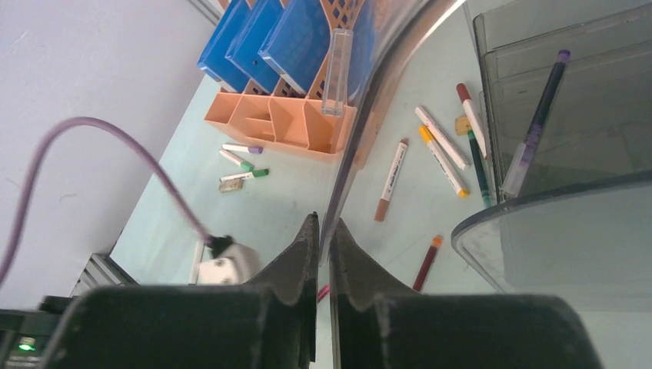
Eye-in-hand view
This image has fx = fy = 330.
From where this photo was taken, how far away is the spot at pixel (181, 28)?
Close to 90.7 cm.
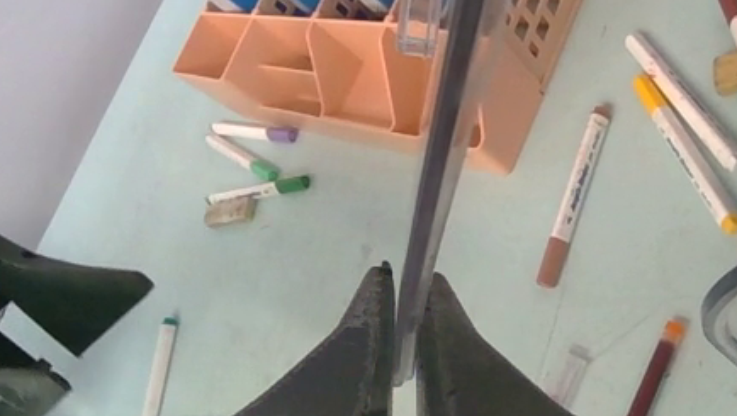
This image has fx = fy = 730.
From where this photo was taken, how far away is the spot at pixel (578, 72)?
Close to 50.1 cm.
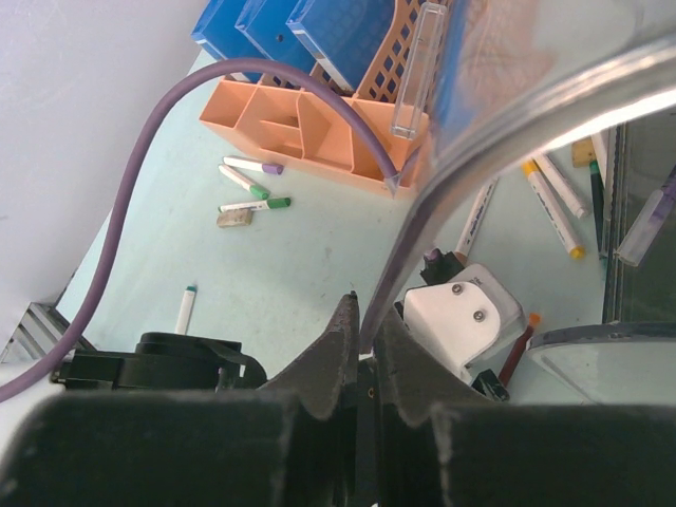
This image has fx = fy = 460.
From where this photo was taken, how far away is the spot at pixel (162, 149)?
Close to 81.5 cm.
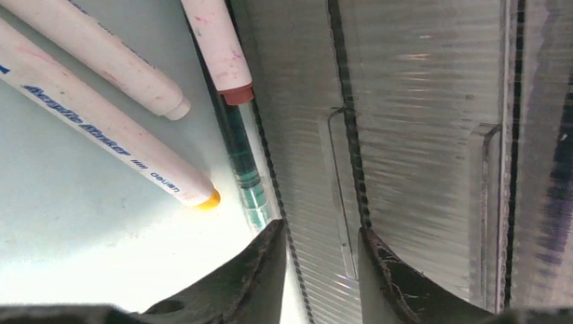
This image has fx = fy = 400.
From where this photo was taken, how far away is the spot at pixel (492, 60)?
Close to 8.9 cm.
